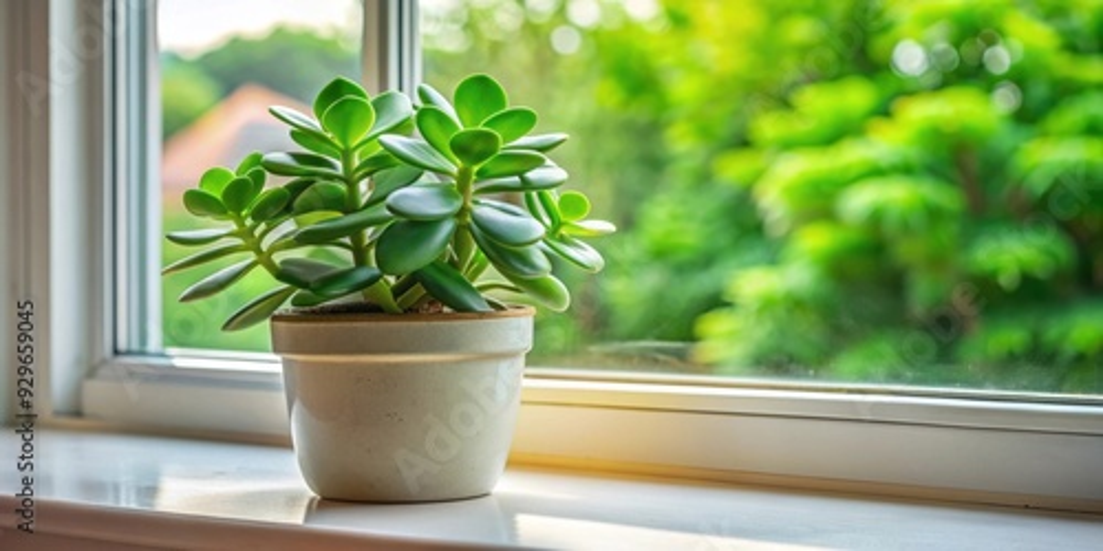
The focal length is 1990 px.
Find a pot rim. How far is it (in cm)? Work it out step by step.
Position in the image: (398, 316)
Opposite edges: (272, 318), (534, 314)
Span in pixels = √((534 − 272)² + (318 − 314)²) = 262 px
Physical span ≈ 13.2 cm
Distance = focal length × physical span ÷ span in pixels = 1990 × 13.2 ÷ 262 = 100.3 cm
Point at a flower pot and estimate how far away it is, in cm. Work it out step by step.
Position in the image: (402, 402)
Opposite edges: (287, 404), (517, 397)
Span in pixels = √((517 − 287)² + (404 − 397)²) = 230 px
Physical span ≈ 11.4 cm
Distance = focal length × physical span ÷ span in pixels = 1990 × 11.4 ÷ 230 = 98.6 cm
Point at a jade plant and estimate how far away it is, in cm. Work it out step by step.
Position in the image: (393, 208)
Opposite edges: (168, 234), (587, 199)
Span in pixels = √((587 − 168)² + (234 − 199)²) = 420 px
Physical span ≈ 21.0 cm
Distance = focal length × physical span ÷ span in pixels = 1990 × 21.0 ÷ 420 = 99.5 cm
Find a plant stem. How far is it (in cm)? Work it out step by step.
Position in the image: (464, 221)
Opposite edges: (462, 272), (466, 166)
Span in pixels = √((466 − 462)² + (272 − 166)²) = 106 px
Physical span ≈ 5.3 cm
Distance = focal length × physical span ÷ span in pixels = 1990 × 5.3 ÷ 106 = 99.5 cm
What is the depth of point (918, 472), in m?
1.023
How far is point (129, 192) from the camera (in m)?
1.309
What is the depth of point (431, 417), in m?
0.981
